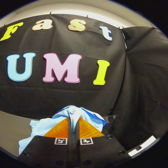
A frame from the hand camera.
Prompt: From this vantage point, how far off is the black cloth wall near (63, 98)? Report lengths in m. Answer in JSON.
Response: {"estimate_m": 0.709}

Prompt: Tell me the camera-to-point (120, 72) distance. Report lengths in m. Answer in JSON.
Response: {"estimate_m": 0.841}

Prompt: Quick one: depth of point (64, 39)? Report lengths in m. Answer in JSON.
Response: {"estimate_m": 0.591}

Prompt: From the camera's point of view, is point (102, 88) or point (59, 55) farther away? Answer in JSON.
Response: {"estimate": "point (102, 88)"}

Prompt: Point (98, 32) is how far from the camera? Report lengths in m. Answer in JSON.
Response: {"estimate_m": 0.671}

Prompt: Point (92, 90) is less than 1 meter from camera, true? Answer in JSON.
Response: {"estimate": true}

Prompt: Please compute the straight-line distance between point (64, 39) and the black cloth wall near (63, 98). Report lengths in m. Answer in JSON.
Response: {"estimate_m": 0.662}

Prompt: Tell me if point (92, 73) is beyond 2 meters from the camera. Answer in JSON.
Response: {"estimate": false}

